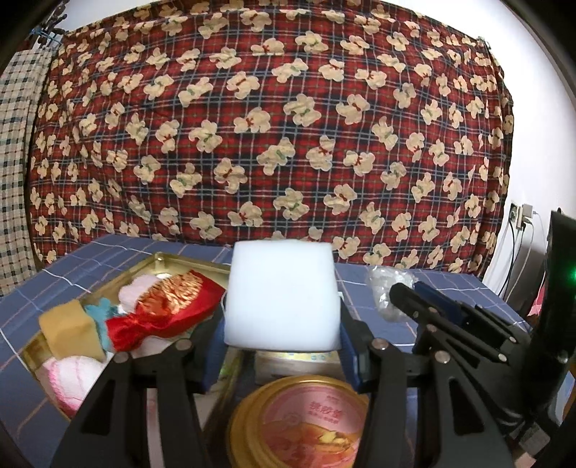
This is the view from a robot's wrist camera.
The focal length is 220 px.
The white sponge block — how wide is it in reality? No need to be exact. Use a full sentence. Measured across, the white sponge block comes to 0.05m.
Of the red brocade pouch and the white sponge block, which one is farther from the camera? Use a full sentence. Of the white sponge block and the red brocade pouch, the one sitting further away is the red brocade pouch.
